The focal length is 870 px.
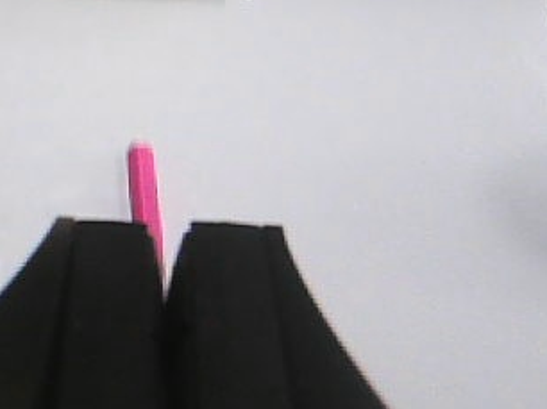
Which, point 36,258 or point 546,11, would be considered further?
point 546,11

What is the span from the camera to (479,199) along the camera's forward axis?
51.3 cm

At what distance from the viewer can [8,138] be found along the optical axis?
1.692ft

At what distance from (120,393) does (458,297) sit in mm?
400

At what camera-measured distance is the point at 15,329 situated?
8.9 centimetres

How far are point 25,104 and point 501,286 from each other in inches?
11.58

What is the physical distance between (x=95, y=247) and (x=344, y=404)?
3.9 cm

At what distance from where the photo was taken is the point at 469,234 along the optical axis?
496 mm

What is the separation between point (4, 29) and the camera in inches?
22.88

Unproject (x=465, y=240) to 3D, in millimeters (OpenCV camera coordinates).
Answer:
(102, 18, 493)

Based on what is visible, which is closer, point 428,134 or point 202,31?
point 428,134

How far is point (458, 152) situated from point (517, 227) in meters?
0.058

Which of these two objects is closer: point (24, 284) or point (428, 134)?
point (24, 284)

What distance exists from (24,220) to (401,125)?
0.232 m

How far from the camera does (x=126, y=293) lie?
101 millimetres

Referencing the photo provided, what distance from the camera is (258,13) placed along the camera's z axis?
0.609 m

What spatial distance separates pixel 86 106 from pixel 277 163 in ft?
0.413

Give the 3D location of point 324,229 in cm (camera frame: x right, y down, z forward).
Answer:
(2.7, 1.3, 49.0)

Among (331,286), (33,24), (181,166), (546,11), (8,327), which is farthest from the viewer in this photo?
(546,11)

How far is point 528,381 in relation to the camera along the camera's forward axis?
0.443m

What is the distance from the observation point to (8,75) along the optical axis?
55.1 cm

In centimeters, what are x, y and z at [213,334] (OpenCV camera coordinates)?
(-0.6, 1.3, 9.3)

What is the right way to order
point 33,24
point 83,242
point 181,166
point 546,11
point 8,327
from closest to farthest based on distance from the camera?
point 8,327 < point 83,242 < point 181,166 < point 33,24 < point 546,11
